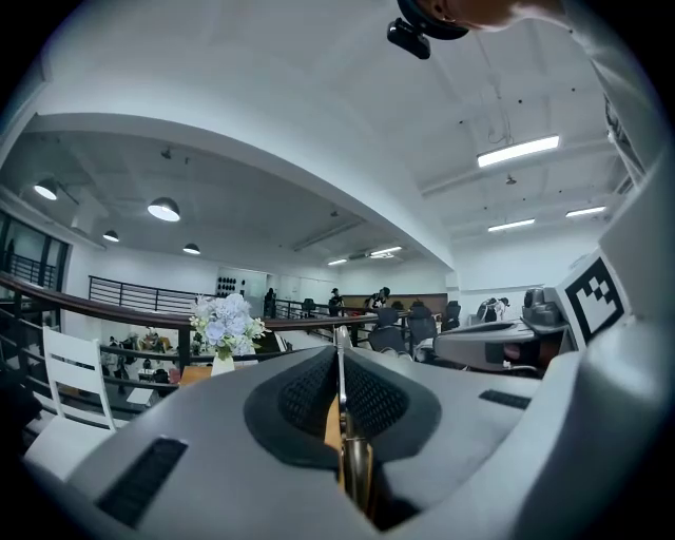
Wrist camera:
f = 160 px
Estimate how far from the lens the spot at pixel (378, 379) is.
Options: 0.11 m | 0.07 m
0.07 m
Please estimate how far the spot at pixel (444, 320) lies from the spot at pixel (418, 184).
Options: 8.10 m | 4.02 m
4.02 m
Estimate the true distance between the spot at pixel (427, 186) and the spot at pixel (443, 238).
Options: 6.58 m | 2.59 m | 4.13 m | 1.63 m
1.63 m
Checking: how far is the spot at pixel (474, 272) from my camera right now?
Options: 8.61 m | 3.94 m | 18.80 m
3.94 m
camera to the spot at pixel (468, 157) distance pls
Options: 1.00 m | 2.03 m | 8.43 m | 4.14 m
2.03 m
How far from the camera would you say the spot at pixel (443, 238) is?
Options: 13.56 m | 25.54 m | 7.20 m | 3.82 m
3.82 m
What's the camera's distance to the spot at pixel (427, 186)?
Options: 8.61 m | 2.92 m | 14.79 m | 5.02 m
2.92 m
